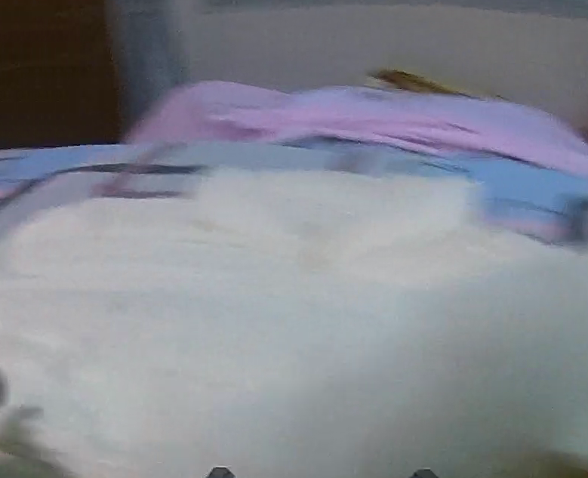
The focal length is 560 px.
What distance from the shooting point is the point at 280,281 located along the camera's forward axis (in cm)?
34.5

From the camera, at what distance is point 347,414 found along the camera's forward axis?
0.240m

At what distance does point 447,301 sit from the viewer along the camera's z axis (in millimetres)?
305

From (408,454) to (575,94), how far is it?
175.5cm

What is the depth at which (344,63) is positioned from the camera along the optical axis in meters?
1.817

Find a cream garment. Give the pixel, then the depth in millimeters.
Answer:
(322, 338), 290 millimeters

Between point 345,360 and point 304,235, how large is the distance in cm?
13.1

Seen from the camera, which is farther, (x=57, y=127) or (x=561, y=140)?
(x=57, y=127)

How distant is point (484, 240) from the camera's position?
351mm

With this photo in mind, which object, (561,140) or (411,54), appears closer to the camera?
(561,140)

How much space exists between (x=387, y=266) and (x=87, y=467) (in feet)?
0.686

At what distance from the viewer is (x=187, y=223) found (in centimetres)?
41.1

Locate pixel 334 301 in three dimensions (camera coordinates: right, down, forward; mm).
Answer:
(23, 35, 318)

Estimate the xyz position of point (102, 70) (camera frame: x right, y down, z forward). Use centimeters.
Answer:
(-73.3, -67.3, 203.4)

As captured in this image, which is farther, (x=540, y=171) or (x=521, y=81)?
(x=521, y=81)

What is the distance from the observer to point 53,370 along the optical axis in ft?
0.903

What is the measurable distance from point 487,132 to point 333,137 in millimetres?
204

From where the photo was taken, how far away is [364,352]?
0.909 feet
